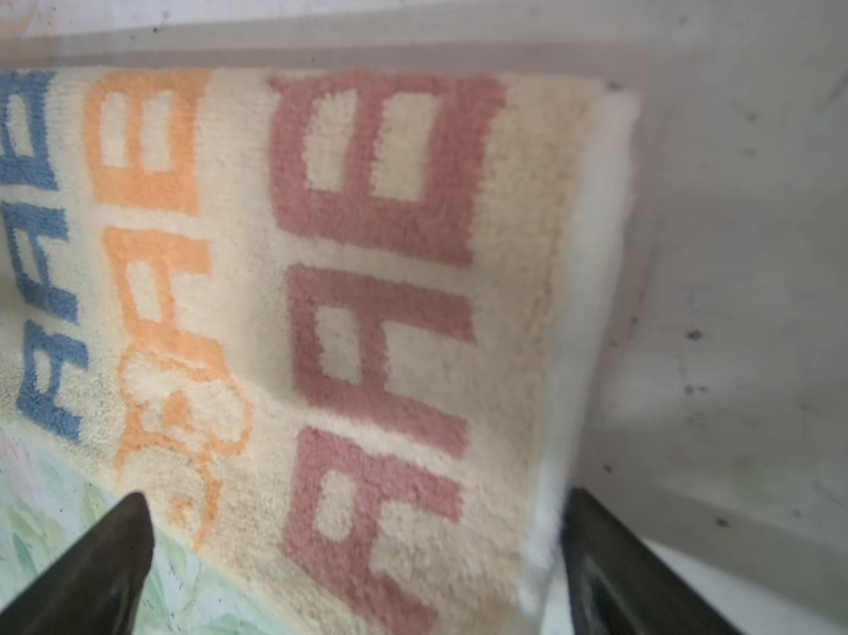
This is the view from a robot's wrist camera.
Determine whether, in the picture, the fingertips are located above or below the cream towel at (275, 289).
In the picture, the fingertips are below the cream towel at (275, 289).
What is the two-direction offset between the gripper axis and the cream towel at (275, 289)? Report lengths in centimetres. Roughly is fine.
It's 2 cm to the left and 4 cm up in the gripper's frame.
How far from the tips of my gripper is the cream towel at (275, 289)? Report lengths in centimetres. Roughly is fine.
That's about 5 cm.
